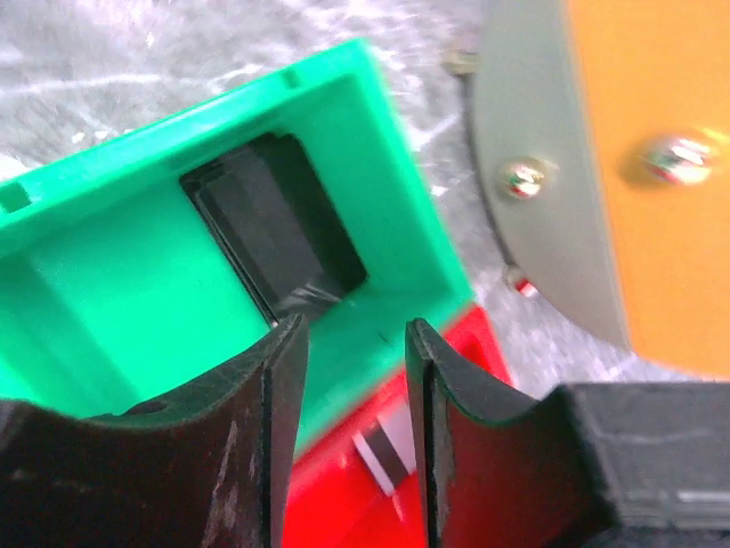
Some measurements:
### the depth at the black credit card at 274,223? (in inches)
8.9 inches

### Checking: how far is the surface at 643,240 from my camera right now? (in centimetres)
20.9 centimetres

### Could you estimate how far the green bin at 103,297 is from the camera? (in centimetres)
19.5 centimetres

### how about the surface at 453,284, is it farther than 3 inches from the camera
Yes

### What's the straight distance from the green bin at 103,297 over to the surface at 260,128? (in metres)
0.101 metres

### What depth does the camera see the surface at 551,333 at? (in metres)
0.353 metres

